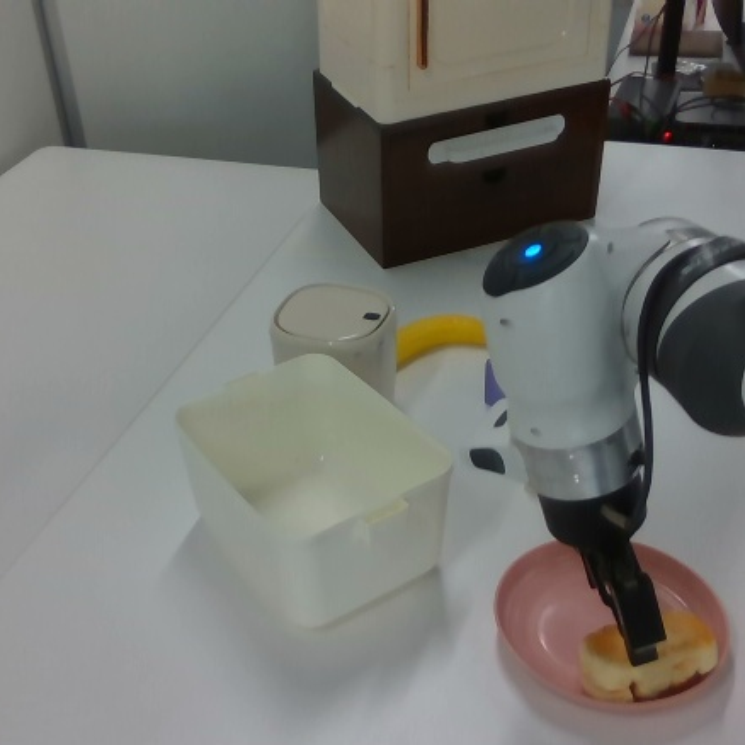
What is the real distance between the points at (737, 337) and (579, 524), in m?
0.203
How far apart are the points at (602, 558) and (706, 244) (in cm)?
24.0
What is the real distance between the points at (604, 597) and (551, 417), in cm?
17.4
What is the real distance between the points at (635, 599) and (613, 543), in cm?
4.2
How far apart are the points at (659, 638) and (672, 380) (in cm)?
22.5
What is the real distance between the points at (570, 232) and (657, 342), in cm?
8.7
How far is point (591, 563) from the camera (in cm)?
77.9
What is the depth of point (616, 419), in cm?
68.8
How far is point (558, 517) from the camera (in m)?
0.749
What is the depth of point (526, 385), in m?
0.671
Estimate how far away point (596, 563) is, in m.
0.779
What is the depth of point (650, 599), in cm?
73.6
